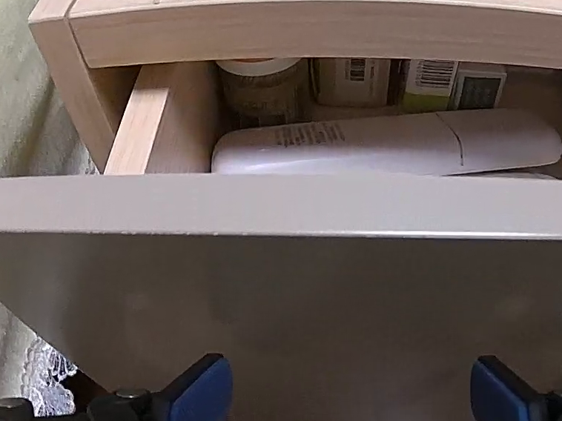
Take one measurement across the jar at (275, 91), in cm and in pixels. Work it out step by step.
Real span: about 4.1 cm
Endpoints: (223, 94), (307, 90)
Span in the image = sqrt((307 - 223)^2 + (94 - 90)^2) = 84 px
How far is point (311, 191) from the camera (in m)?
0.110
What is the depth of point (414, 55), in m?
0.167
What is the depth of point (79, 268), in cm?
11.9
